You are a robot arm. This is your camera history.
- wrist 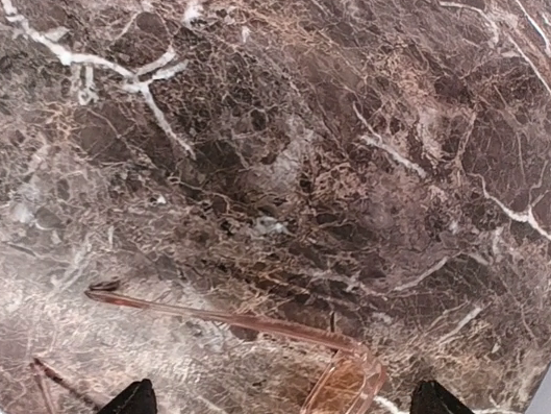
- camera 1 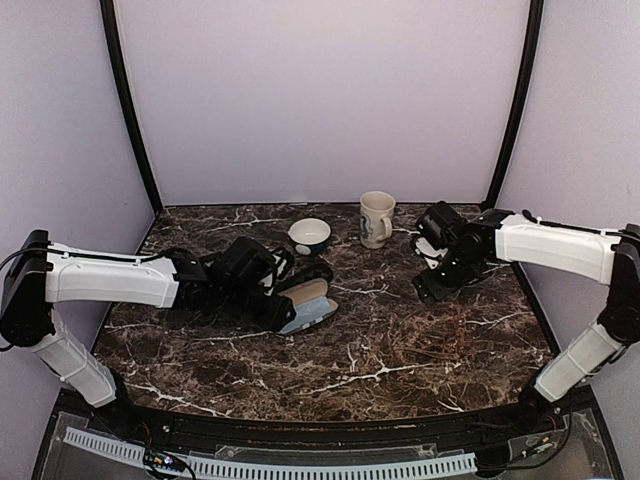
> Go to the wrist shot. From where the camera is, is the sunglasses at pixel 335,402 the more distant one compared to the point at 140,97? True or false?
True.
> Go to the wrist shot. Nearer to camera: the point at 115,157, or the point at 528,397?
The point at 115,157.
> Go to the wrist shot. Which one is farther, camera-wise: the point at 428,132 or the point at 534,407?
The point at 534,407.
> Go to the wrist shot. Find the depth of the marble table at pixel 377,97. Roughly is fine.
19 centimeters.
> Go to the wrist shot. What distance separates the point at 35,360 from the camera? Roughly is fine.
16 centimeters.
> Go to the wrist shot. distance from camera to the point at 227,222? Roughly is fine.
18 centimeters.
